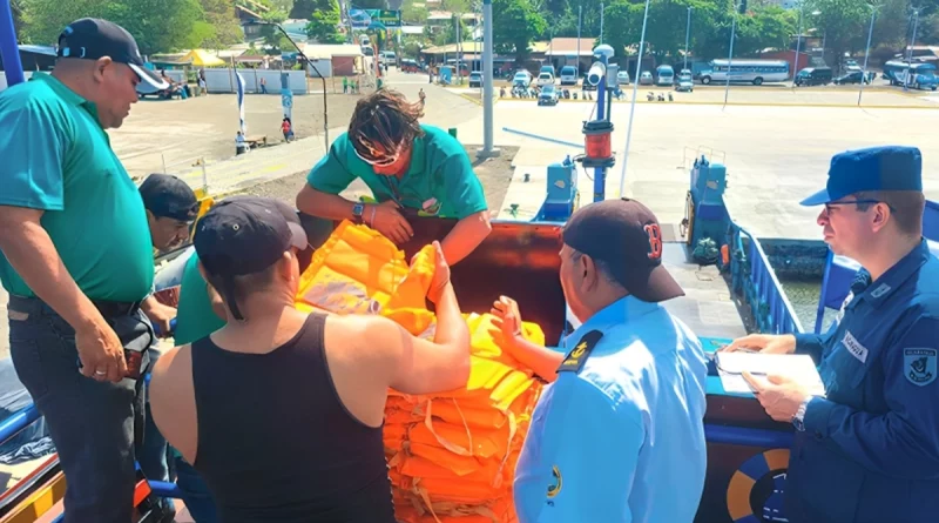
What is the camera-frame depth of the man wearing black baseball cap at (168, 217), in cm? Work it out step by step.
Opposite edges: (166, 173), (166, 251)
Actual span across the view ≈ 36.8 cm
Span in pixels = 251 - 173 = 78 px
Focal length ≈ 660 px
Depth = focal length × actual span / span in pixels = 660 × 36.8 / 78 = 311.4 cm
